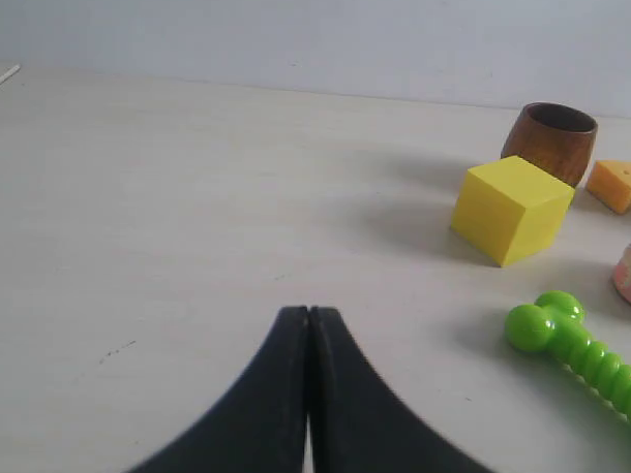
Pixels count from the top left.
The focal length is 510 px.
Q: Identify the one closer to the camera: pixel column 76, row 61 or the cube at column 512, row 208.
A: The cube at column 512, row 208 sits closer.
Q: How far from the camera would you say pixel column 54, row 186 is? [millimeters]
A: 443 millimeters or so.
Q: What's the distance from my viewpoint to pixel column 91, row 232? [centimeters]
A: Depth: 39.9 centimeters.
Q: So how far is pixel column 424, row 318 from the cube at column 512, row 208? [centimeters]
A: Roughly 10.7 centimeters.
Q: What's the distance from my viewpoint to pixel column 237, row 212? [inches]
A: Close to 17.1 inches.
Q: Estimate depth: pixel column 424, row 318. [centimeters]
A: It's 35.8 centimeters away.
